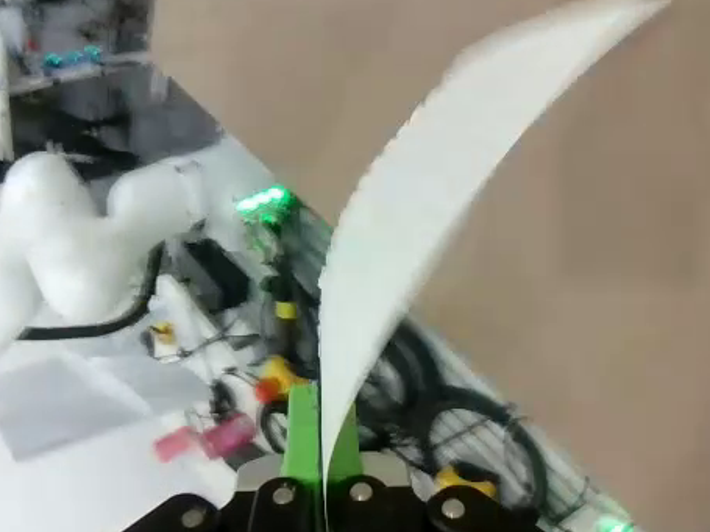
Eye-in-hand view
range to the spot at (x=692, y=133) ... 31.3 centimeters
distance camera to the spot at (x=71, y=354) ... 108.4 centimeters
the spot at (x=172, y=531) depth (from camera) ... 9.0 centimeters
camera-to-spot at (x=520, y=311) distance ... 46.2 centimeters
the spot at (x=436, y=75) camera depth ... 44.3 centimeters
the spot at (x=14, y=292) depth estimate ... 67.5 centimeters
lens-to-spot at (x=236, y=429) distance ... 108.9 centimeters
